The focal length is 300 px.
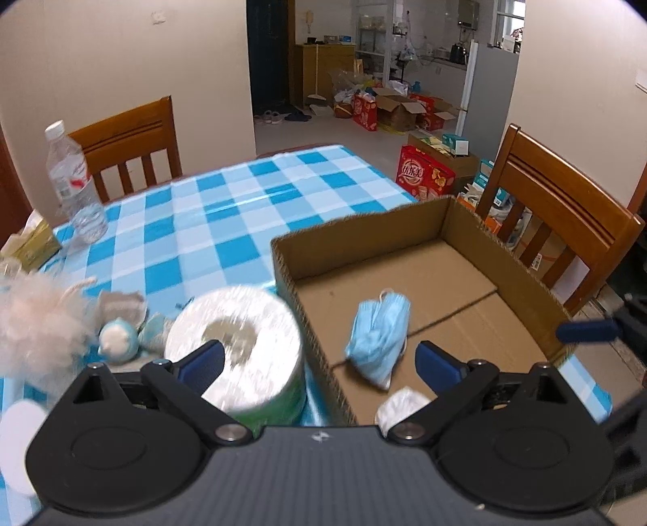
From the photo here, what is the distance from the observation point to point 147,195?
20.61 inches

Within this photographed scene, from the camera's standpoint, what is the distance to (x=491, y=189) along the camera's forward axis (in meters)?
0.641

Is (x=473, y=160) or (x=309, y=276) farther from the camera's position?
(x=473, y=160)

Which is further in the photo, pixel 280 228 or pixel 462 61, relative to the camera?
pixel 462 61

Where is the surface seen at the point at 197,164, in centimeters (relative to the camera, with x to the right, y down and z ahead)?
(-87.4, -76.6, 193.4)

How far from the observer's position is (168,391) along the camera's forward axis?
0.073 meters

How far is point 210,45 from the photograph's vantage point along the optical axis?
4.621 feet

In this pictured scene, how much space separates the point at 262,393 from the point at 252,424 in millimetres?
39

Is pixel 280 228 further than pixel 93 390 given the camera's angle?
Yes

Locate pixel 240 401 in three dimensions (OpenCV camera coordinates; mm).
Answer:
(-49, 79, 168)

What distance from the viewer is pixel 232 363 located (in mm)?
185

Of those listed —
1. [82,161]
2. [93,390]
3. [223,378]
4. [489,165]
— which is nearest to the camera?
[93,390]

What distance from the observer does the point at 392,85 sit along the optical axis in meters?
3.107

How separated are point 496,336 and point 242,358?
27.4 centimetres

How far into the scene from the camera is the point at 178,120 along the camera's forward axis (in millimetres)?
1654

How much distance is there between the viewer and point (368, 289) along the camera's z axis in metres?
0.346

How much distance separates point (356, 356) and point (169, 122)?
827 mm

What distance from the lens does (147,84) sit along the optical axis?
137.8 cm

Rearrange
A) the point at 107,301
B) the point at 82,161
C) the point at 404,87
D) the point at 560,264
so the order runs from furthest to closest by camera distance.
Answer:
the point at 404,87, the point at 560,264, the point at 82,161, the point at 107,301

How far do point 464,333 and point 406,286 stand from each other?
8.9cm

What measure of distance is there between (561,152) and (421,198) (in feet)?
3.070

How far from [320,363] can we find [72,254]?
1.601 feet

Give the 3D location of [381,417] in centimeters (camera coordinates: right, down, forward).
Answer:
(5.0, 11.8, 22.3)
